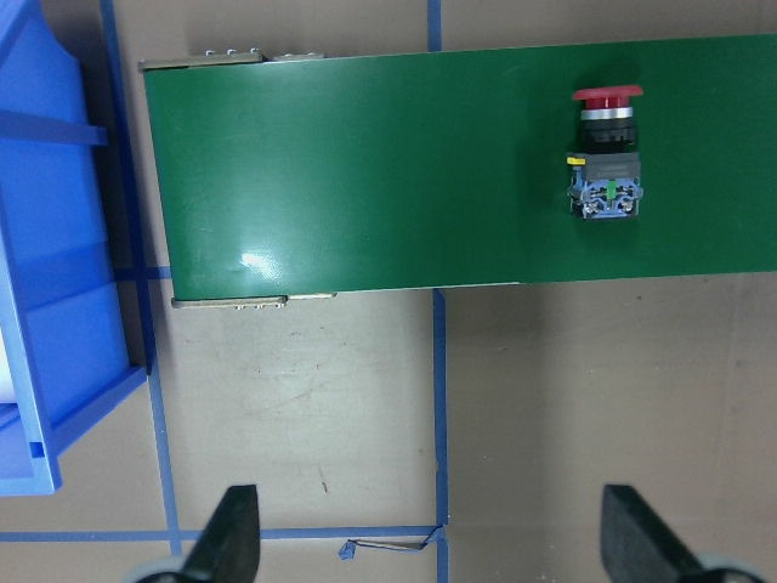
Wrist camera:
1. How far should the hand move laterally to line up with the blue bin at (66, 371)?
232 mm left
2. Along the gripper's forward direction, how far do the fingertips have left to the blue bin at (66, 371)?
~214 mm
